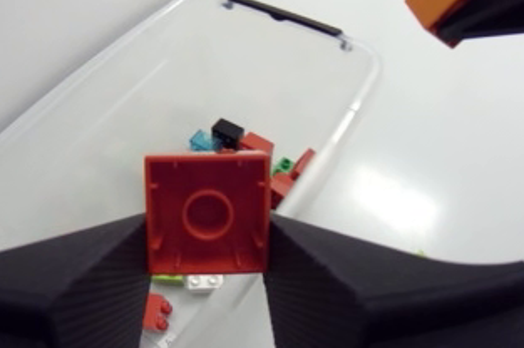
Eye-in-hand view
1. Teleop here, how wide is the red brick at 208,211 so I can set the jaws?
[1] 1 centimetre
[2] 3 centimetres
2
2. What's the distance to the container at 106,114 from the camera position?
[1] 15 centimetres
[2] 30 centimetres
2
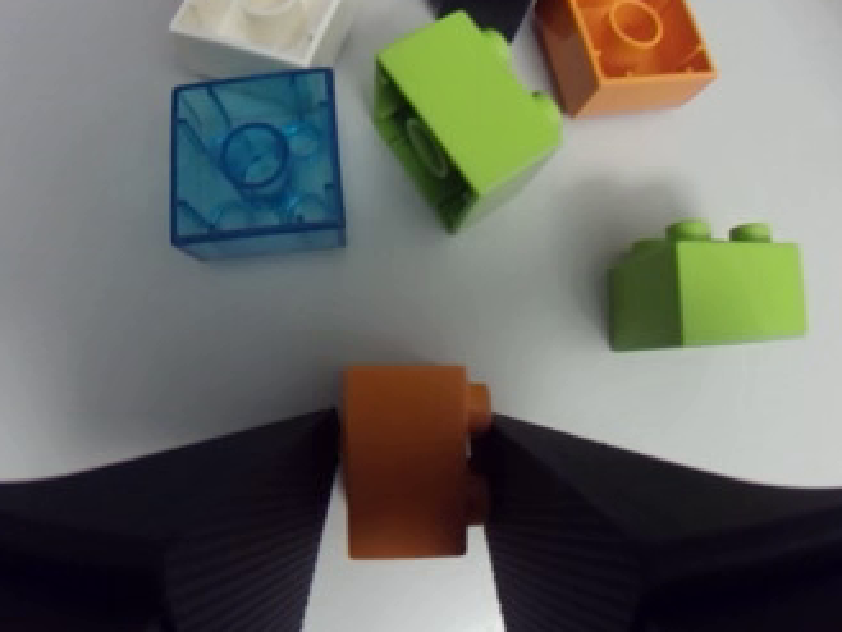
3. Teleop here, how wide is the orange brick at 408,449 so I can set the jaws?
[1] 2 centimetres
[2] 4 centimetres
1
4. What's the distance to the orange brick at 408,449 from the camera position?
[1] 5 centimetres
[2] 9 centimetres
2
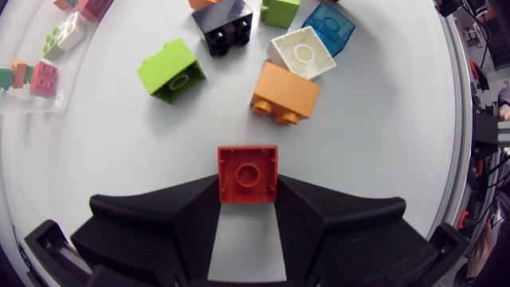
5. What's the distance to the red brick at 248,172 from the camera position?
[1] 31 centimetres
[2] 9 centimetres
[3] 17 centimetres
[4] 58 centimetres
2
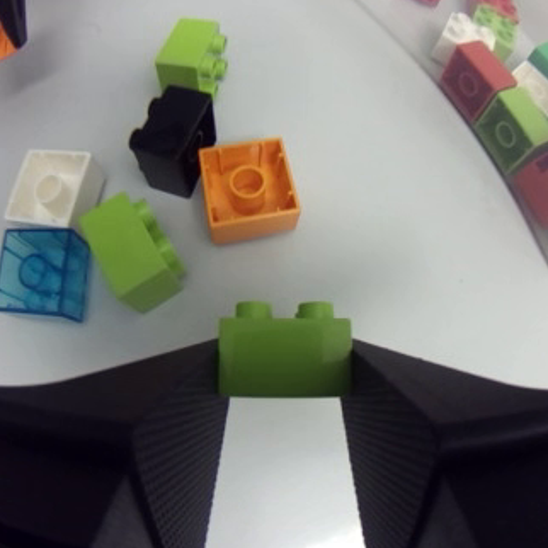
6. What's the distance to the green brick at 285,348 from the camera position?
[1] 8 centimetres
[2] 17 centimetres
1
